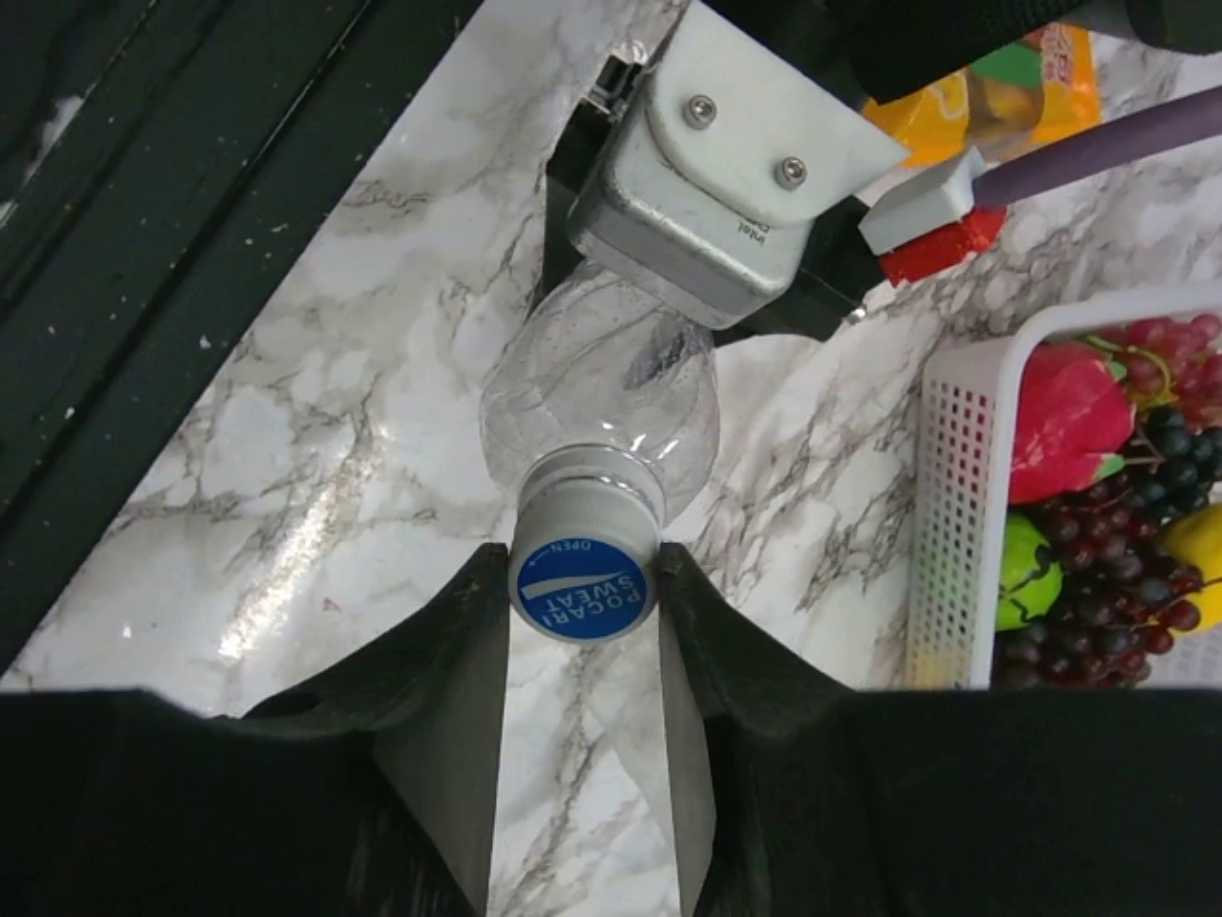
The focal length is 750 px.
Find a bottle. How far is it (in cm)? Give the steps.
Location: (600, 419)
Edge pixels: (482, 411), (689, 500)
Apparent span = √((689 − 482)² + (500 − 411)²) = 225 px
True span ≈ 5.6 cm
Distance from the camera = focal length × true span / apparent span = 750 × 5.6 / 225 = 18.7 cm
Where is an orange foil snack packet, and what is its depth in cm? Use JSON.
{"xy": [1024, 96], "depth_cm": 37.3}
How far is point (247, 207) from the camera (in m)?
0.344
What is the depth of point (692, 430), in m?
0.182
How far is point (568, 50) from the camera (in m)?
0.372
